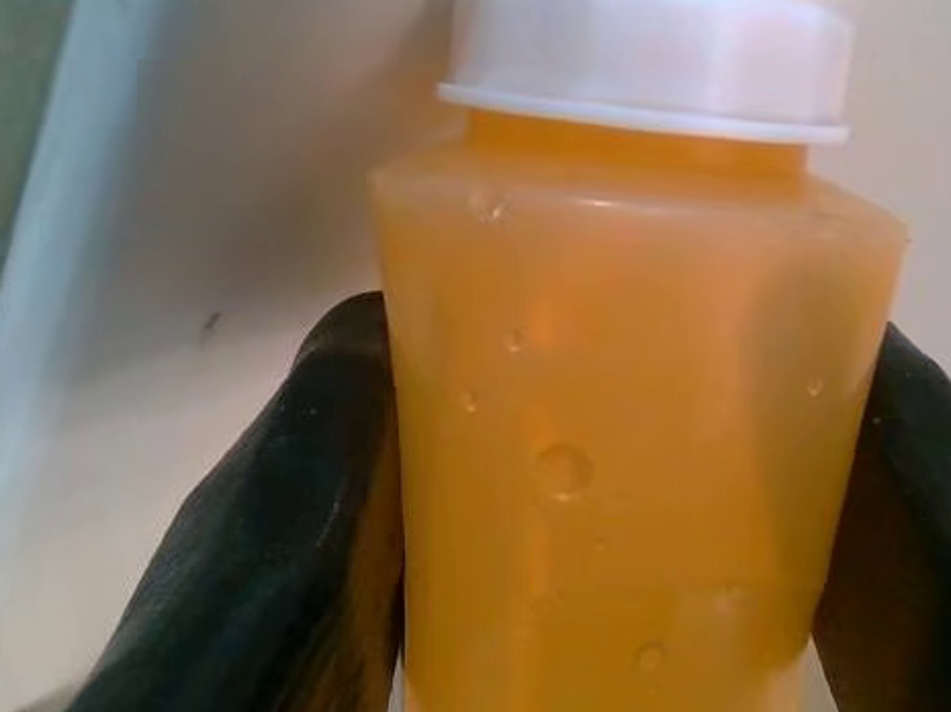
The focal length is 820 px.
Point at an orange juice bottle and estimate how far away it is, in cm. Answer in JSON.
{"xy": [637, 412], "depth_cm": 6.2}
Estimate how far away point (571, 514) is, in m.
0.064
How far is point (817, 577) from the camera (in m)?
0.071
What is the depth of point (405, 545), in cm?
7.1
